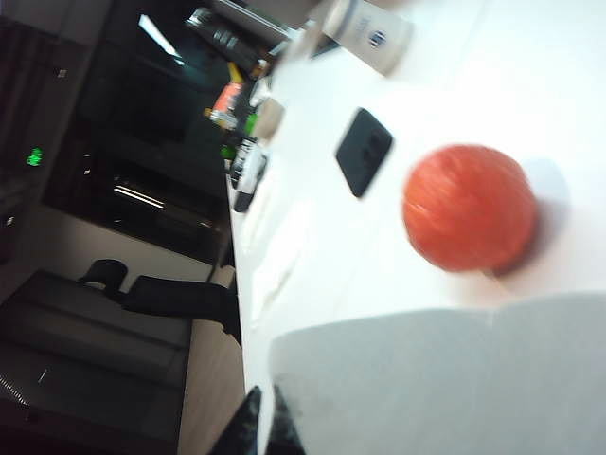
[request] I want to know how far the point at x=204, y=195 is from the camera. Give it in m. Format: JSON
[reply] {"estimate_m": 5.34}
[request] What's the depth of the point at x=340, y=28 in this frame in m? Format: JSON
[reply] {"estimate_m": 0.54}
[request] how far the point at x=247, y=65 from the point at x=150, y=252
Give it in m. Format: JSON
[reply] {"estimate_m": 3.75}
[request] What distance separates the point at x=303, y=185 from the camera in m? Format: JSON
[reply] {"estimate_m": 0.76}
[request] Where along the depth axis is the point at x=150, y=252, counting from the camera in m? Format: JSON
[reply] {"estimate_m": 5.26}
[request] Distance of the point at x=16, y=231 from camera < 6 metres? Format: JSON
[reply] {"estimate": true}
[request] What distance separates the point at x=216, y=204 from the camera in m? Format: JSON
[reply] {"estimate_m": 5.40}
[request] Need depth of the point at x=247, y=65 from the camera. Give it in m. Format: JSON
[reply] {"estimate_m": 2.08}
